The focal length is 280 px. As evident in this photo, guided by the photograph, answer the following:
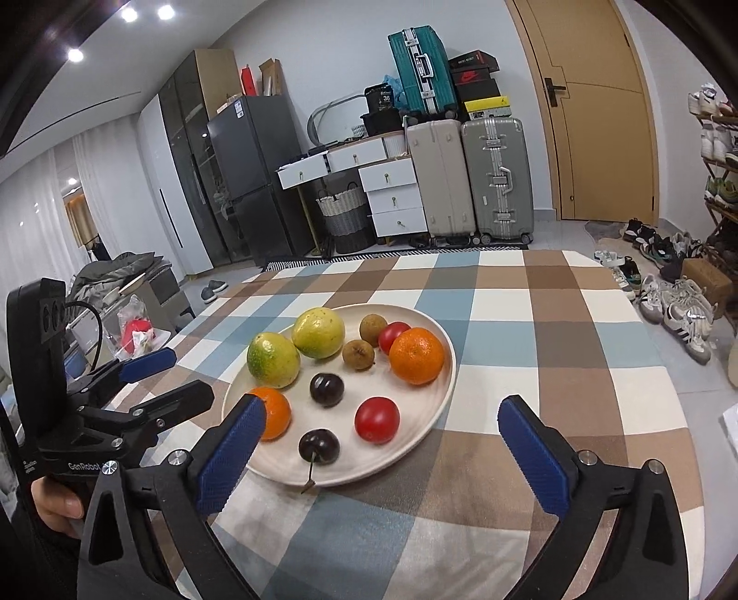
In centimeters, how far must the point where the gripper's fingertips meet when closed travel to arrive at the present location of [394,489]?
6.9

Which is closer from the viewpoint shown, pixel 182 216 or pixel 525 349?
pixel 525 349

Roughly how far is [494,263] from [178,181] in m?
3.119

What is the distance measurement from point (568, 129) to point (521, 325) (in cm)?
192.5

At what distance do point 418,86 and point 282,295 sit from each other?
145.7 centimetres

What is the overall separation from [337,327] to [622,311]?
0.292m

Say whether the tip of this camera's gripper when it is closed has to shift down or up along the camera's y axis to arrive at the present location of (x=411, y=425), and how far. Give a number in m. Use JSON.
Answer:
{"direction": "down", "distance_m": 0.035}

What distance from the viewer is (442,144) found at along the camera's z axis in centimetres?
128.4

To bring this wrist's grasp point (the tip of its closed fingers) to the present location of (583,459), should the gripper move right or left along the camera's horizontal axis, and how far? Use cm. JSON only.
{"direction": "right", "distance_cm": 5.8}

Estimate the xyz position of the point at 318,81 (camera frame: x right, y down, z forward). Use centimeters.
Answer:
(-50.6, -184.1, 156.5)

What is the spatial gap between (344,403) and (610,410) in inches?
8.02

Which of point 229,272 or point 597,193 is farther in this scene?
point 229,272

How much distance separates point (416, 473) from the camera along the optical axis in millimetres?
157

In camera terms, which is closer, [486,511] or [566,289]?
[486,511]

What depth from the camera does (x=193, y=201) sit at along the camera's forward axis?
85.61 inches

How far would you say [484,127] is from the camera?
1133 mm

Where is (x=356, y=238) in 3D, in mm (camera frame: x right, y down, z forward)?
(-181, -553, 1863)

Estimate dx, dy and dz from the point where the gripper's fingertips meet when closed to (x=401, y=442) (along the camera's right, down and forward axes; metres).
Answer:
(0.011, 0.042, 0.042)

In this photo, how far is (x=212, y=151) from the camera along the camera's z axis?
70.91 inches

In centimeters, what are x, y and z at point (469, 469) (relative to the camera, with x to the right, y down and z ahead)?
(5.2, 9.0, 14.9)

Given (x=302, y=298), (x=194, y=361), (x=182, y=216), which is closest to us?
(x=194, y=361)

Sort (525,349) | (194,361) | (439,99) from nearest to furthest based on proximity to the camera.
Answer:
1. (525,349)
2. (194,361)
3. (439,99)

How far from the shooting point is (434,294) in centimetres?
33.4

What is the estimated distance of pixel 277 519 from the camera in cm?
14.1

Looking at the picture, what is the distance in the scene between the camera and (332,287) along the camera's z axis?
42.1cm

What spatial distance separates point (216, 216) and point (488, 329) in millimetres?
2764

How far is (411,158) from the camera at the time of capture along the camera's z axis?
4.598 ft
